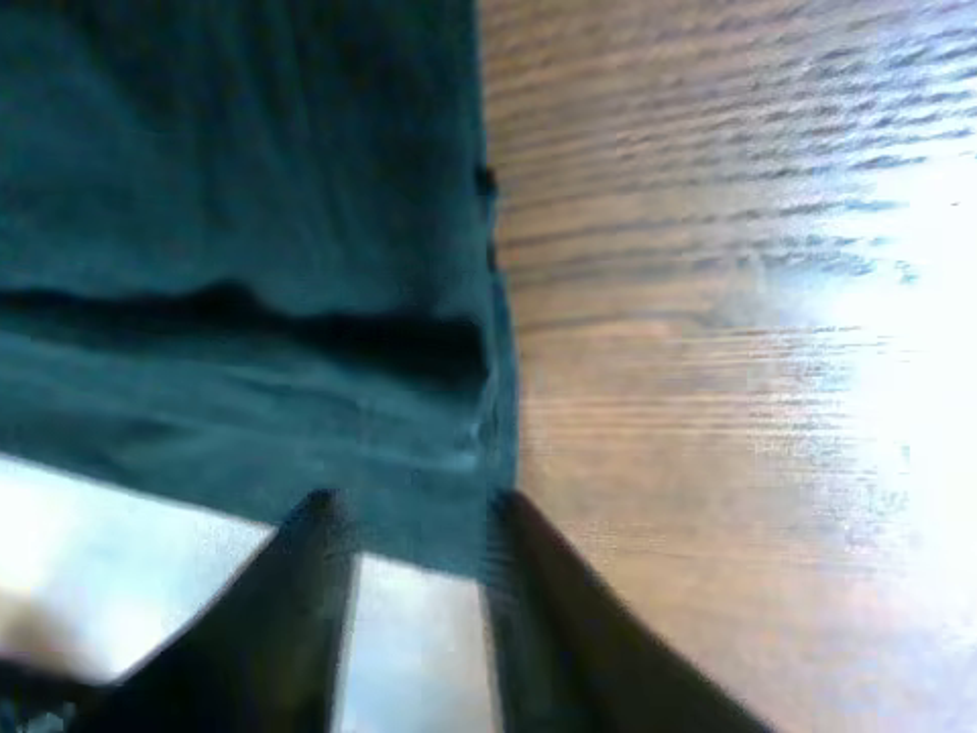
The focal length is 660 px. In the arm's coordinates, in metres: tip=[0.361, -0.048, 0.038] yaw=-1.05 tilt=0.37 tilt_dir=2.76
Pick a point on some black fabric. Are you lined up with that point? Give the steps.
Black fabric: at (133, 273)
Going straight down, the gripper lands at: (483, 407)
Error right in the image ≈ -0.077 m
Error up in the image ≈ 0.016 m
Image right, in the arm's axes = (cos(yaw), sin(yaw)) = (cos(-1.05), sin(-1.05)) = (0.498, -0.867)
Image up, in the arm's axes = (-sin(yaw), cos(yaw)) = (0.867, 0.498)
Move = error right × image right + error up × image up = -0.077 × (0.498, -0.867) + 0.016 × (0.867, 0.498) = (-0.024, 0.075) m
New position = tip + move = (0.361, -0.048) + (-0.024, 0.075) = (0.337, 0.027) m
Length of the move = √((-0.024)² + 0.075²) = 0.079 m
Lined up (within 0.02 m)? 0.079 ≥ 0.02, so no
